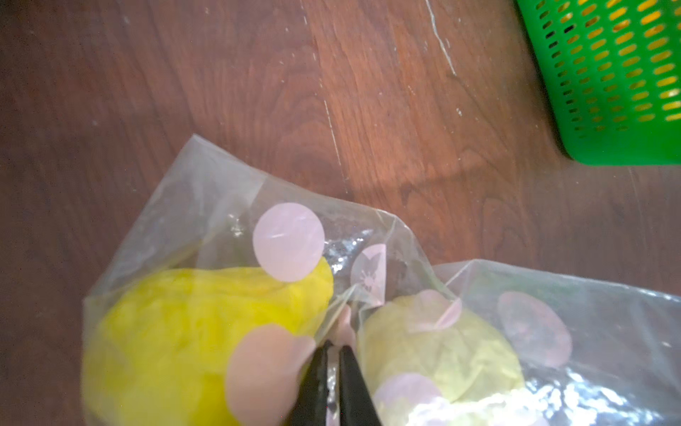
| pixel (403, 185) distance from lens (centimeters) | 15.6 |
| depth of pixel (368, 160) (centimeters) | 14.7 |
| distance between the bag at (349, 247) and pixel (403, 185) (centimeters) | 5.4 |
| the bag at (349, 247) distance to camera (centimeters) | 13.7 |
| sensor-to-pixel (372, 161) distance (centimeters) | 14.8 |
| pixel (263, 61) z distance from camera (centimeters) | 12.7 |
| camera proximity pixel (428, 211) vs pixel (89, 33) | pixel (89, 33) |
